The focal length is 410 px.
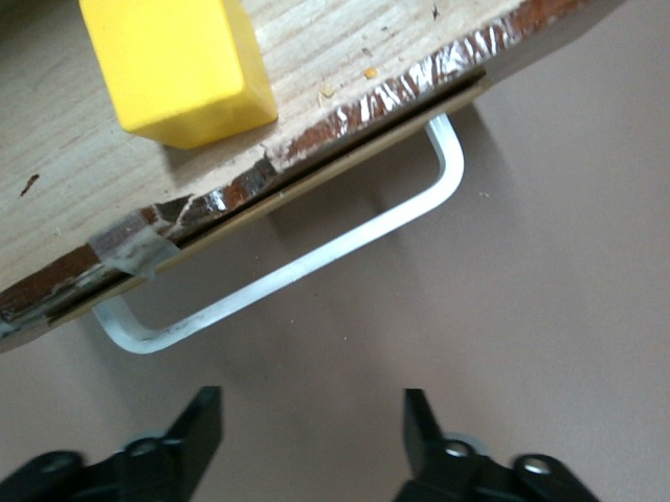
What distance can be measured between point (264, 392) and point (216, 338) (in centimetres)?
5.9

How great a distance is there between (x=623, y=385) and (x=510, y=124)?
0.210 metres

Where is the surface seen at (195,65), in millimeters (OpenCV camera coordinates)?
(-50, -67, 141)

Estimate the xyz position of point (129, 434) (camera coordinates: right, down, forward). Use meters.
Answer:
(-0.180, 0.154, 0.346)

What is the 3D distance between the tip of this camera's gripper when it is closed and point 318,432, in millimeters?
182

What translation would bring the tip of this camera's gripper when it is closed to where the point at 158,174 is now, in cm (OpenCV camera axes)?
(-7.8, -10.2, 3.4)

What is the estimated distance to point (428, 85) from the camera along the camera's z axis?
0.118 meters

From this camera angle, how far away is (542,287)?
0.299m

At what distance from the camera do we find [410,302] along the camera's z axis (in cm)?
31.0

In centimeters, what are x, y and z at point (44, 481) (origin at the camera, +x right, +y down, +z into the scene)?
(-7.1, 5.5, 9.8)

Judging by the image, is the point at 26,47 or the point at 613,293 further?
the point at 613,293

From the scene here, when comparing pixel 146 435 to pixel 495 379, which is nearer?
pixel 495 379

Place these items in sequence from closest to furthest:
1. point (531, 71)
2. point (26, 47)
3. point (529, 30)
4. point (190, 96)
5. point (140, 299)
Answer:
point (529, 30) < point (190, 96) < point (26, 47) < point (531, 71) < point (140, 299)

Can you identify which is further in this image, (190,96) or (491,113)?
(491,113)

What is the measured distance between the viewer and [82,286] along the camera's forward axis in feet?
0.459

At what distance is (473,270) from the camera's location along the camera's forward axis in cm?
30.3

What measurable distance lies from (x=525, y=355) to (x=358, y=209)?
0.167m

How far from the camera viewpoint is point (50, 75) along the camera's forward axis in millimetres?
196

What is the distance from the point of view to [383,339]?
1.032ft

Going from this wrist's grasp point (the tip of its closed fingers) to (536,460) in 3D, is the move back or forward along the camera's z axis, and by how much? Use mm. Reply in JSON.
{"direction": "back", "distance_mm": 63}

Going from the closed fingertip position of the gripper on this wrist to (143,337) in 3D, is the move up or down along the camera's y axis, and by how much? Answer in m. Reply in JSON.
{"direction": "up", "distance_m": 0.027}

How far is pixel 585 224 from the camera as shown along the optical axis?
0.292m

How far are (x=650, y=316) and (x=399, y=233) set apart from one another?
0.629 ft

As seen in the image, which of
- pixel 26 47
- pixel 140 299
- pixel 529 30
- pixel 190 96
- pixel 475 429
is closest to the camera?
pixel 529 30

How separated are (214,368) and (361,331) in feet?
0.414

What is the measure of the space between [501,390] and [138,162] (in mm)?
290

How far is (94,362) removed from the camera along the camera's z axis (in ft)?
1.129
